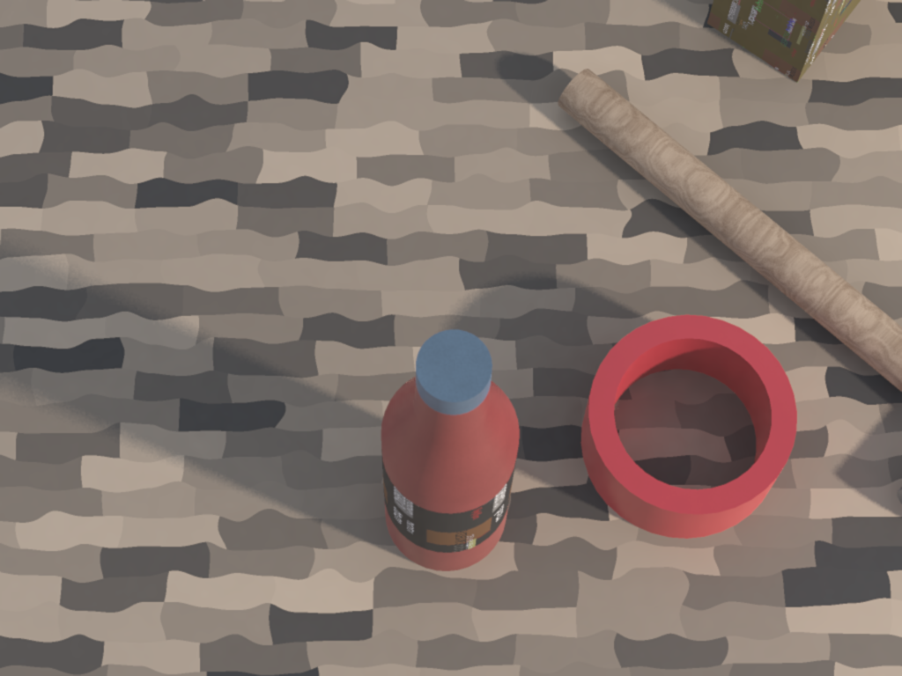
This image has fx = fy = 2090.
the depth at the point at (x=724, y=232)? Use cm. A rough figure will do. 107 cm.
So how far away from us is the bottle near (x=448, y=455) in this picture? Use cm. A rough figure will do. 87 cm.
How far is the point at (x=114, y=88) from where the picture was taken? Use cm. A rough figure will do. 111 cm.
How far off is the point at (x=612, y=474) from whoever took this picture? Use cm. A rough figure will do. 99 cm.
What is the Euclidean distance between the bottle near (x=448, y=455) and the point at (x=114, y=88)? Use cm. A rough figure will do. 35 cm.
